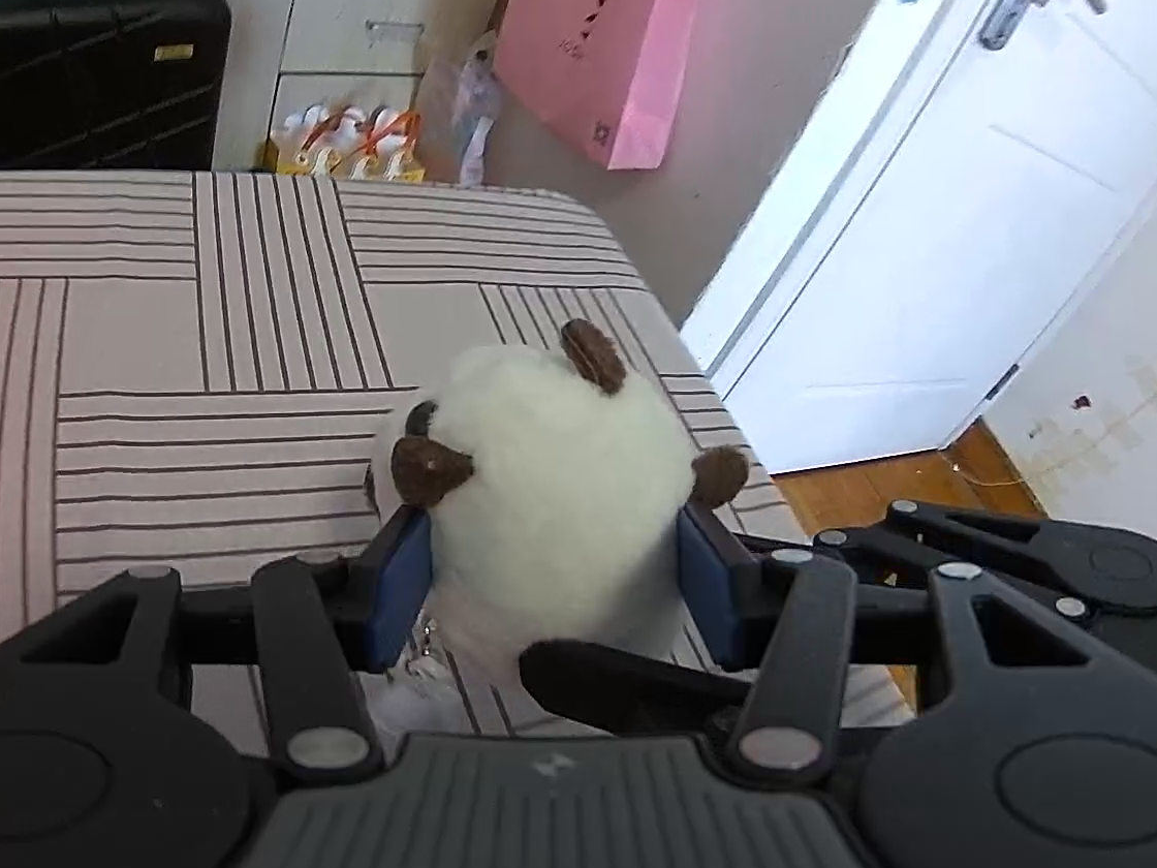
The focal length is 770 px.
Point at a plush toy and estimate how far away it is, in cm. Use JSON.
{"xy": [553, 471], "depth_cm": 14.3}
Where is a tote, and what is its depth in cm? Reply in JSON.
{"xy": [598, 19], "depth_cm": 83.9}
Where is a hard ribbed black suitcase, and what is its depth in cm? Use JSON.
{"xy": [105, 74], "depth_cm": 69.4}
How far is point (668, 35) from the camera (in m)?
0.769
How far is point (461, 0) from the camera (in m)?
1.109
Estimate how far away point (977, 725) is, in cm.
5.4
